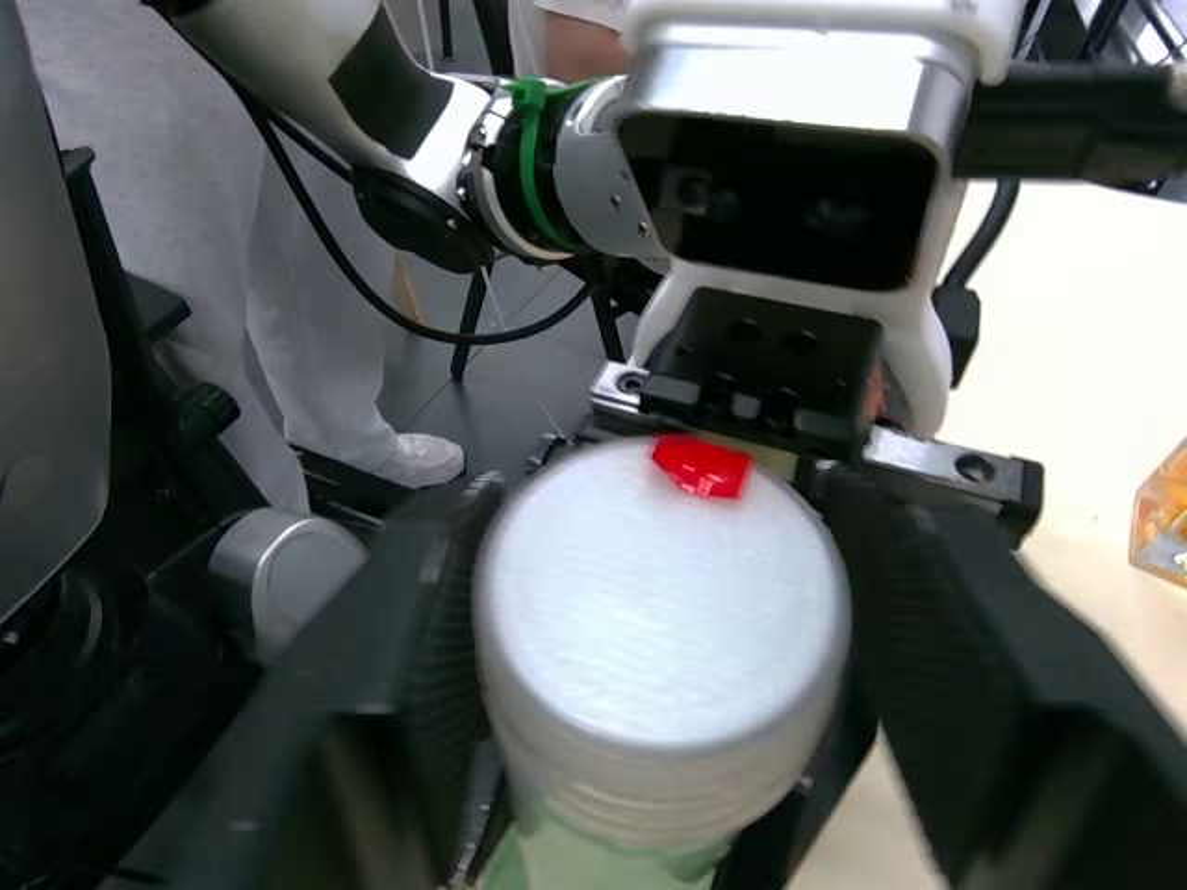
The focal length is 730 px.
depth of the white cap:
7.6 cm.
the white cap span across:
3.9 cm.
